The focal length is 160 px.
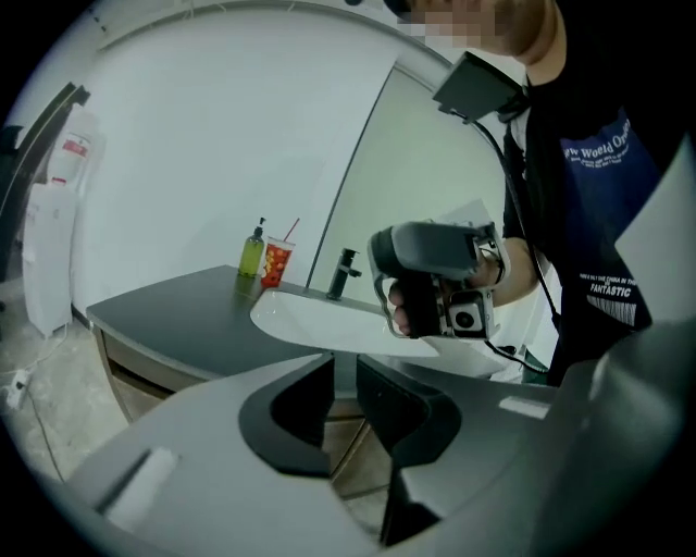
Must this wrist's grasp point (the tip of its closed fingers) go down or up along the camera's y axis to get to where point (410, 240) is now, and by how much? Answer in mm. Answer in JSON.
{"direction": "up", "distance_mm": 71}

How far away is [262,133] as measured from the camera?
518mm

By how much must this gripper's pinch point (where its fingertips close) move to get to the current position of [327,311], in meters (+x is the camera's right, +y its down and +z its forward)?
(-0.057, 0.046, 0.332)

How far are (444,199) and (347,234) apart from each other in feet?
2.42

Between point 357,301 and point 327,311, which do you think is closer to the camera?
point 327,311

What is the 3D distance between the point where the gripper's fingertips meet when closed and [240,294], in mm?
318

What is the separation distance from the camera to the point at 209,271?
37.1 cm

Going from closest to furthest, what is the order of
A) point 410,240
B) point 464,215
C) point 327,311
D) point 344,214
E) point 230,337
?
point 410,240
point 464,215
point 230,337
point 327,311
point 344,214

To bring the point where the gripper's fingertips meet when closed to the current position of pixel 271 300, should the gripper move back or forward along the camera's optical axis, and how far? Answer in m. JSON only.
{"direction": "forward", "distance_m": 0.252}

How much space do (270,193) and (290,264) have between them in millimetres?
296

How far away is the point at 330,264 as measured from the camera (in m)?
0.80

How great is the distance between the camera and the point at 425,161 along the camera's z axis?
0.89 m

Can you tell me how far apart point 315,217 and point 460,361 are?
661 millimetres

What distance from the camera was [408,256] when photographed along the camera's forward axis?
0.263 ft

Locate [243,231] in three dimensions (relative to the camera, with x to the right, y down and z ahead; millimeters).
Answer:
(-394, -170, 562)

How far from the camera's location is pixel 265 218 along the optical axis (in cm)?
57.8

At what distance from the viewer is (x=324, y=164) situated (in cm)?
60.7

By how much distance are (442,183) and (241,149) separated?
116.5cm

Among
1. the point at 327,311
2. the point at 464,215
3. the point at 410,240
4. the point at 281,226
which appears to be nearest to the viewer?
the point at 410,240

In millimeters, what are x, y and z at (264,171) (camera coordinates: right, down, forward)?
(-320, -412, 550)

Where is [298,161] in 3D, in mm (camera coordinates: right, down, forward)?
(-192, -464, 579)

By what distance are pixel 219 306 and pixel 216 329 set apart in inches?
2.84

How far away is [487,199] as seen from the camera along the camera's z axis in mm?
1090

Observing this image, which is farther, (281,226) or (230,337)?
(281,226)

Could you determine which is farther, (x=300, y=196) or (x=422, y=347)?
(x=300, y=196)

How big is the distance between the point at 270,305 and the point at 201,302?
139mm

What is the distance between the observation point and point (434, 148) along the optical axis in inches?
35.30
